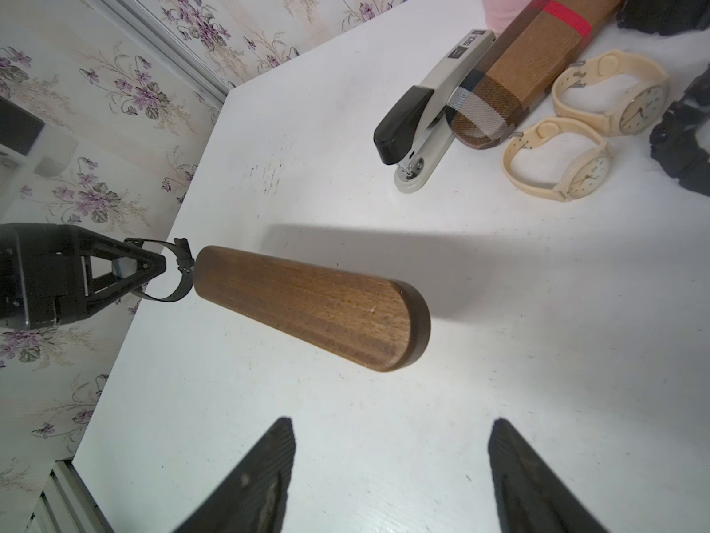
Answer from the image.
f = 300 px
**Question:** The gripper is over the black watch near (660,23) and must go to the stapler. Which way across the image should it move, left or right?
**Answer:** left

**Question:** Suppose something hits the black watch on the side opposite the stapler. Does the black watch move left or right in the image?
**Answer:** left

